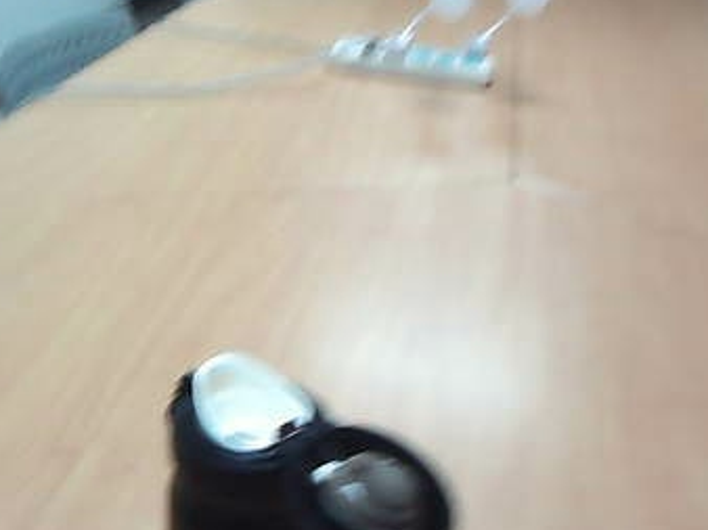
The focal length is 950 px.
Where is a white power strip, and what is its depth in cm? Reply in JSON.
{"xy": [352, 53], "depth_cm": 179.6}
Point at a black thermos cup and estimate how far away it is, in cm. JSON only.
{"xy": [283, 493], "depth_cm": 33.4}
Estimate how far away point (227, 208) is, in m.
1.129
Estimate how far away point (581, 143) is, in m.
1.420
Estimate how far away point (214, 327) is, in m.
0.862
